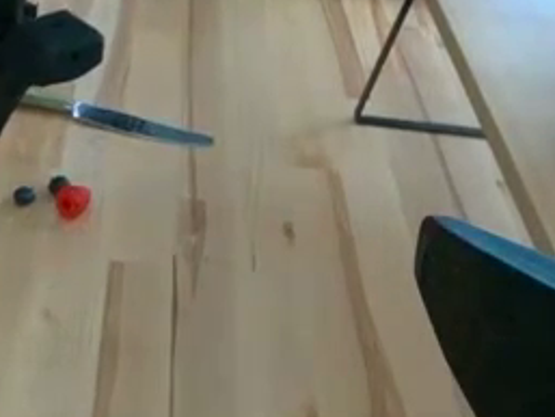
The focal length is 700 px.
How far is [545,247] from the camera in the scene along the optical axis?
364mm

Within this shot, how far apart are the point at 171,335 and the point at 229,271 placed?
0.219 feet

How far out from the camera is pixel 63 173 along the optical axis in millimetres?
504

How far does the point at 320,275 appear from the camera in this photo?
0.503m

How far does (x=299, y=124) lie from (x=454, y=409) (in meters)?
0.255

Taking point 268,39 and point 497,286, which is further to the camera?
point 268,39

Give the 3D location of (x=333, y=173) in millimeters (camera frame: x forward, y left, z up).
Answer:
(576, -41, 28)

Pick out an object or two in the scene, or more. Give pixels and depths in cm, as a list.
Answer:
- knife [141, 126]: 55.6 cm

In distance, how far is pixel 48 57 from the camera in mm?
416

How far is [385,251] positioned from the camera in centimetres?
53.4

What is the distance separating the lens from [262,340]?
1.498ft

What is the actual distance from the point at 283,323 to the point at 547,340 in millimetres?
382

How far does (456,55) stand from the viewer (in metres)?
0.466

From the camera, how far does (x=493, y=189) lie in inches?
23.99

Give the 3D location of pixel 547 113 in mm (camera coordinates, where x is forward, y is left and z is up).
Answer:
(432, -150, 55)

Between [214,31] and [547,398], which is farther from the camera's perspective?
[214,31]

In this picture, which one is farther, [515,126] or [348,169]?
[348,169]

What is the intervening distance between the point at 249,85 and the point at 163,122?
99 mm
